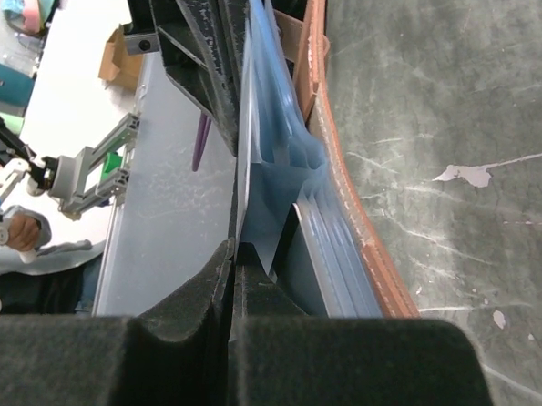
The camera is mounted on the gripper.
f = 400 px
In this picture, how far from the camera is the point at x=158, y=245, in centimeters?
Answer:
Roughly 55.8 centimeters from the viewpoint.
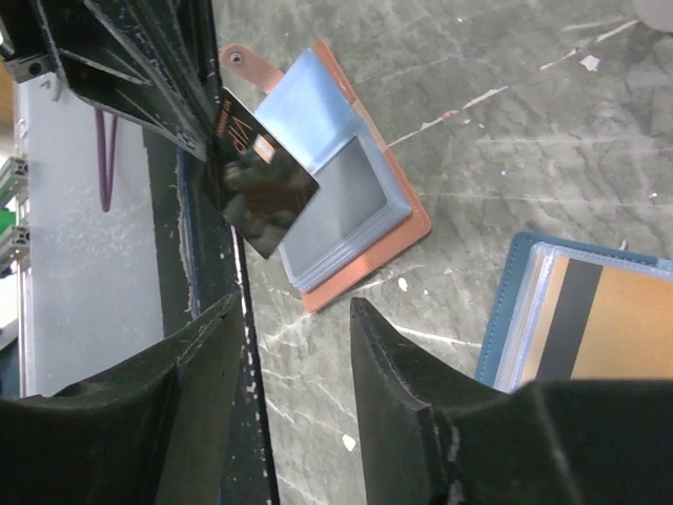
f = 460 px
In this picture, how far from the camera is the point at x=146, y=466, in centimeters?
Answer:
Roughly 6.4 centimeters from the viewpoint.
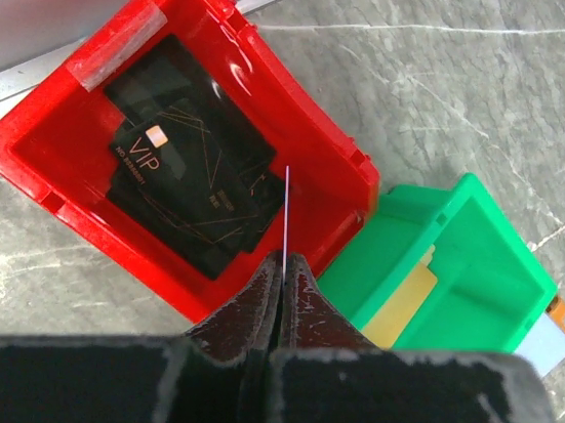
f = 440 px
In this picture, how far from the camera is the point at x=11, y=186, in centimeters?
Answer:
Roughly 25.0 centimeters from the viewpoint.
